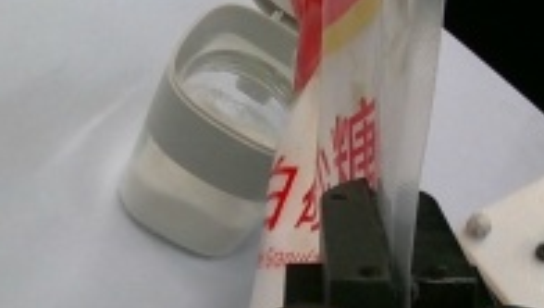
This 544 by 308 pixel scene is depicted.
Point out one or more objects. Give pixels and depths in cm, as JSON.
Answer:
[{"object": "container", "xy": [204, 148], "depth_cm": 25.2}]

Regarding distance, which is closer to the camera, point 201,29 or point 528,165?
point 201,29

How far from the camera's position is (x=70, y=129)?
13.23 inches

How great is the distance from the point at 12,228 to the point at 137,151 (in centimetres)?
7.0

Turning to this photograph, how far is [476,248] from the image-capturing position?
5.29 inches

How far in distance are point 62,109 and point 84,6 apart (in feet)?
0.261

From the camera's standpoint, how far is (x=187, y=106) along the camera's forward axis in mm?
242

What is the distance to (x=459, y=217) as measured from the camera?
419mm

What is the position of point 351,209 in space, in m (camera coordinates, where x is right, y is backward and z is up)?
(0.014, -0.103, -0.010)

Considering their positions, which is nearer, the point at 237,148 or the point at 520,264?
the point at 520,264

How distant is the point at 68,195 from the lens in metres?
0.314

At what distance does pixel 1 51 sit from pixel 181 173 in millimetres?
146

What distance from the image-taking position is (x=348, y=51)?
0.137m

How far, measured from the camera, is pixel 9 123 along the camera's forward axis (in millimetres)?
324

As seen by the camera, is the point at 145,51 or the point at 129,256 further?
the point at 145,51

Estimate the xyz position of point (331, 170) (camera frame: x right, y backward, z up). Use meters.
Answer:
(0.014, -0.145, -0.004)

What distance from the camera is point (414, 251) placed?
0.086 m

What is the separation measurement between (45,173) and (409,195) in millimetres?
264
